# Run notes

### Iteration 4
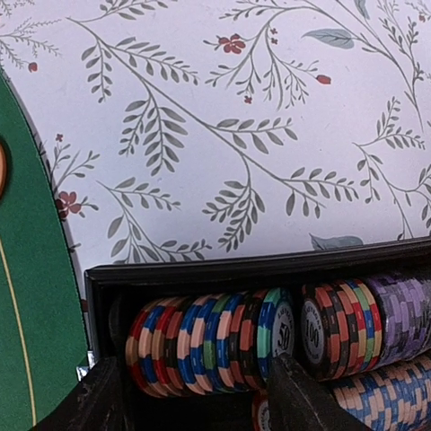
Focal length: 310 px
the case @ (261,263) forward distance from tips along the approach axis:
2cm

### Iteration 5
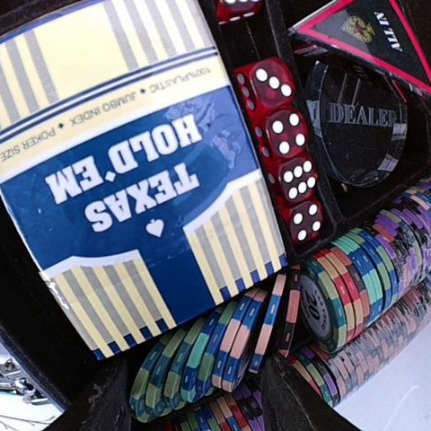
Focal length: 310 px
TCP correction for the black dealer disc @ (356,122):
Right 6cm / up 7cm
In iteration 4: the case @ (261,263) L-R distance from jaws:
Right 2cm
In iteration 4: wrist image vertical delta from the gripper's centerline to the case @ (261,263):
Up 3cm
